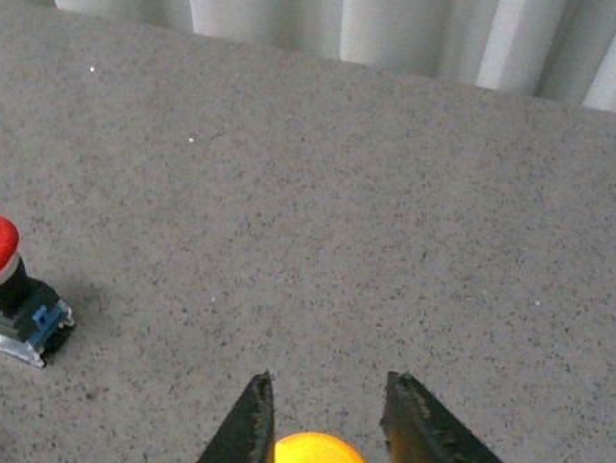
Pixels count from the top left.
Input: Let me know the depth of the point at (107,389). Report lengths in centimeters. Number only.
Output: 25.4
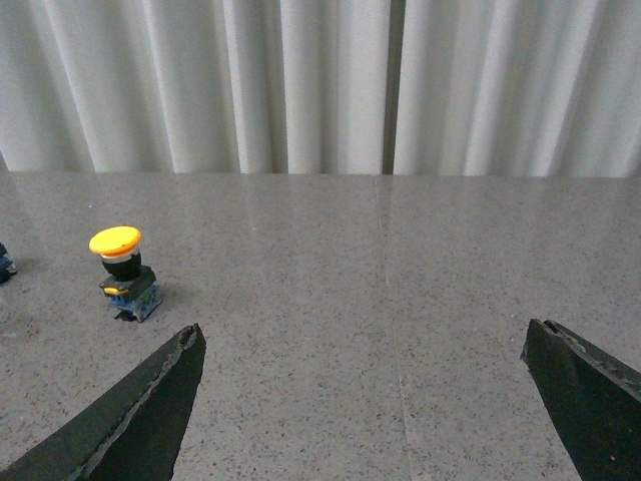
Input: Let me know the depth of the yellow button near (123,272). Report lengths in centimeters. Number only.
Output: 32.1
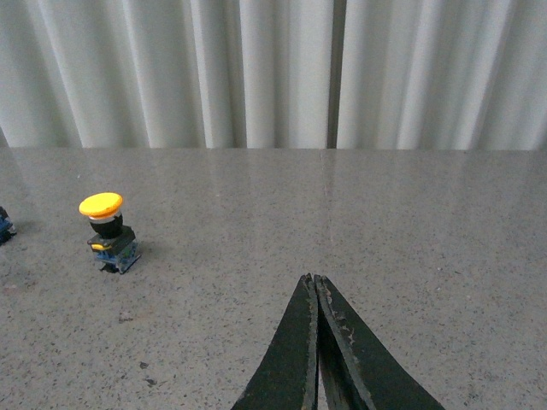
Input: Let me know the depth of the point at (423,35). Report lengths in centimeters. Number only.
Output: 55.5
